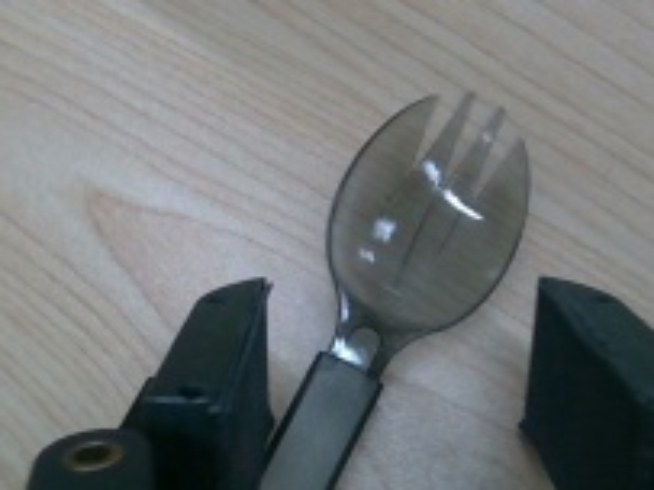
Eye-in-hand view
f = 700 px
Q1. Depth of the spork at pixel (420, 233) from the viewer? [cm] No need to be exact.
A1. 10 centimetres.

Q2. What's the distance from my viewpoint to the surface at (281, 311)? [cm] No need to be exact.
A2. 12 centimetres.

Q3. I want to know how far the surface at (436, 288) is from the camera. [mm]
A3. 99 millimetres.

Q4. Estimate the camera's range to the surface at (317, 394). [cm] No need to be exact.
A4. 11 centimetres.

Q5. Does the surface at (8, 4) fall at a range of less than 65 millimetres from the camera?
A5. Nope.

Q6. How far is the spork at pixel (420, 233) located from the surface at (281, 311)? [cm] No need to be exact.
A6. 3 centimetres.

